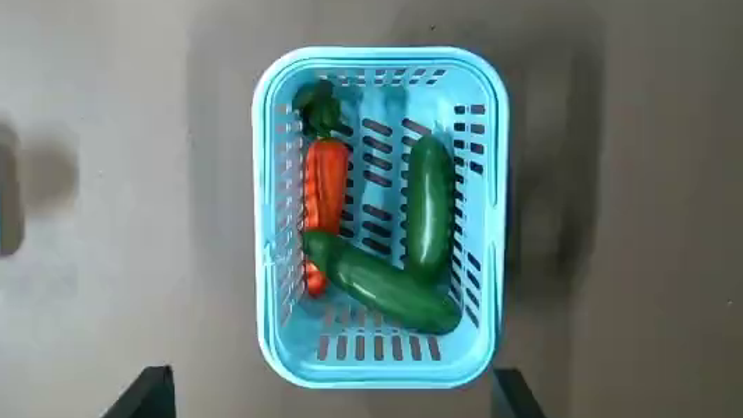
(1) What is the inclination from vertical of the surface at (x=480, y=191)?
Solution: roughly 5 degrees
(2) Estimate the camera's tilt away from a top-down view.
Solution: roughly 10 degrees
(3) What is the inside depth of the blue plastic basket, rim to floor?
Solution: roughly 15.2 centimeters
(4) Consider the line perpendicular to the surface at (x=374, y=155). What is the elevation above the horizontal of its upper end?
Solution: roughly 88 degrees
